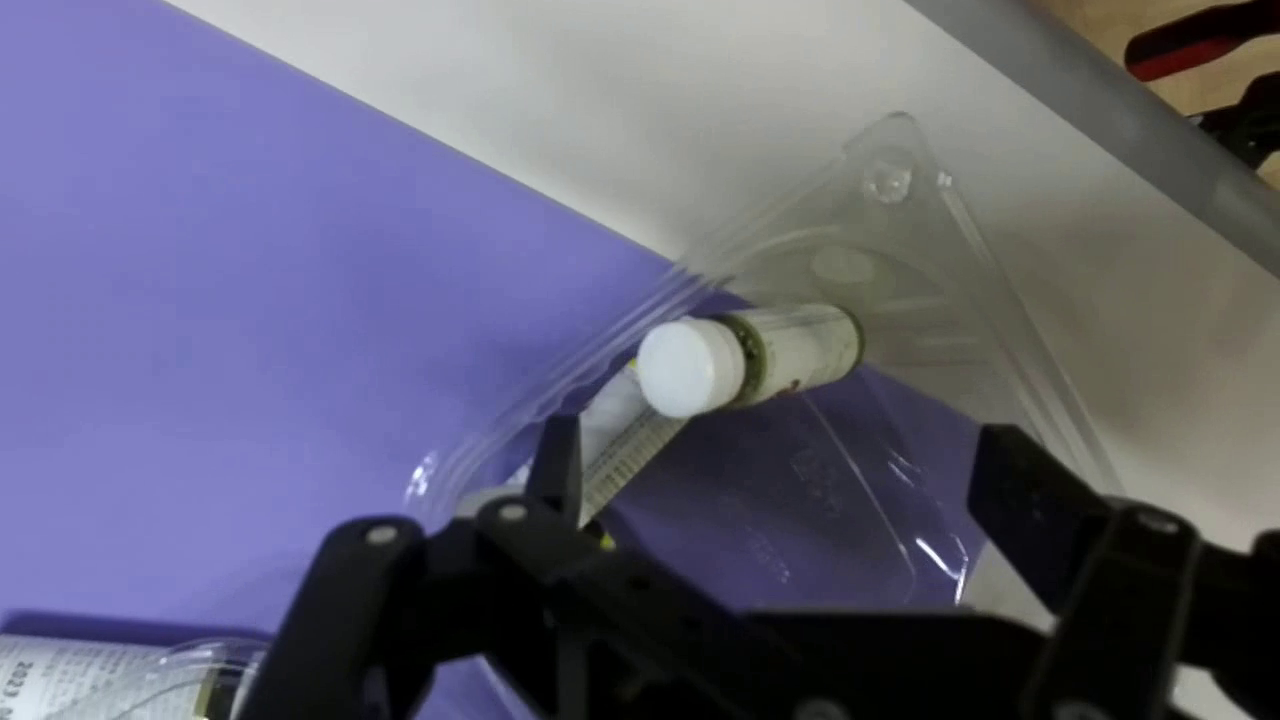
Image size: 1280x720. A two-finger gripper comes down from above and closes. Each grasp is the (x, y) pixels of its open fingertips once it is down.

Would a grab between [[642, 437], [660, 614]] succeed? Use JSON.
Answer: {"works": false, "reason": "misses"}

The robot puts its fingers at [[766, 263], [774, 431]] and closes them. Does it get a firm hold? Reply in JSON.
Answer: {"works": true}

